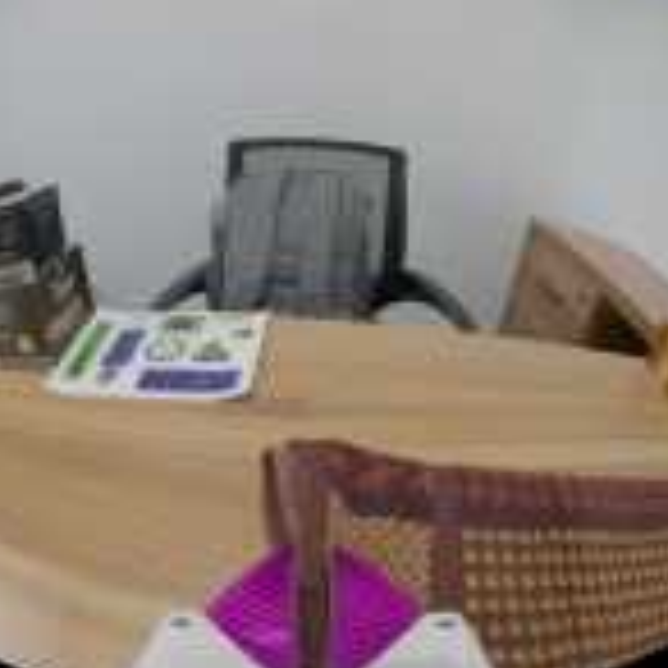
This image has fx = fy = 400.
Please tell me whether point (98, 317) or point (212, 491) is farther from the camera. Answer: point (98, 317)
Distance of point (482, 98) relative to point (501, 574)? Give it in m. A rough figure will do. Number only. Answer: 1.55
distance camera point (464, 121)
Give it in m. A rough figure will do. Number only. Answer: 1.28
